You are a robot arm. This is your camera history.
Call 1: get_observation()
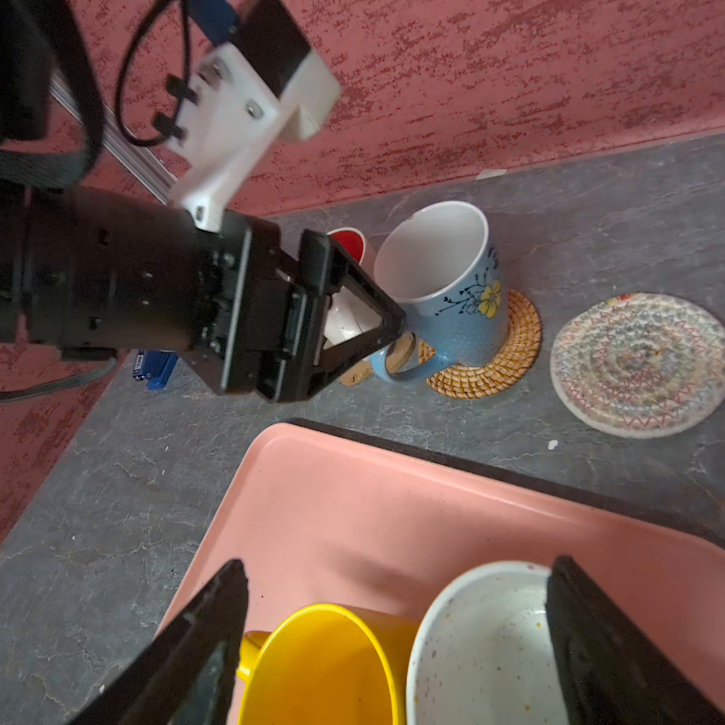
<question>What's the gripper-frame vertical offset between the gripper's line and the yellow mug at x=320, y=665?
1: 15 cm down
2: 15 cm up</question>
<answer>1</answer>
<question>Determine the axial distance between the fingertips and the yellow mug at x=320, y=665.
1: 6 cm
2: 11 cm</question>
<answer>1</answer>
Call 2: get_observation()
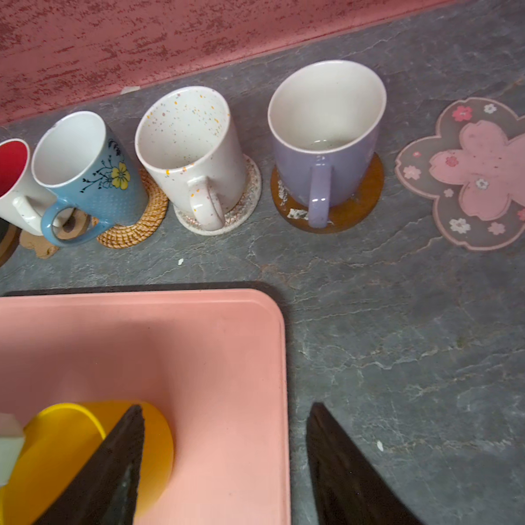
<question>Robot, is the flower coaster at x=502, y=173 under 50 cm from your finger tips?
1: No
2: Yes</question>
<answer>2</answer>
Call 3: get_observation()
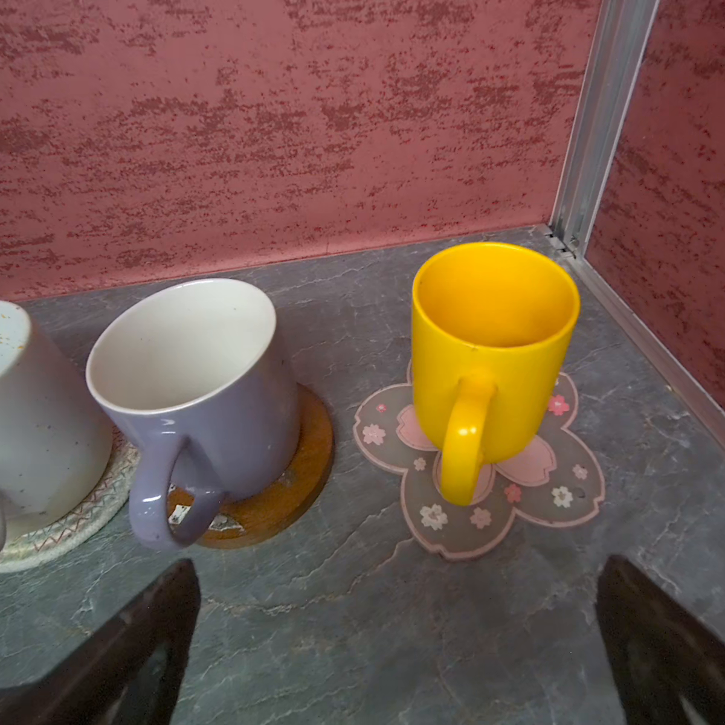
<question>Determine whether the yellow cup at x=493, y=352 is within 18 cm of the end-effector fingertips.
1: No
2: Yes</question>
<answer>2</answer>
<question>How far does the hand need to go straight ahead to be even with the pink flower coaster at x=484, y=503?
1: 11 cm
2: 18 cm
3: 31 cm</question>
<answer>1</answer>
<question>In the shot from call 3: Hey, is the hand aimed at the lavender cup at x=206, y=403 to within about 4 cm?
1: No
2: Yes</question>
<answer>1</answer>
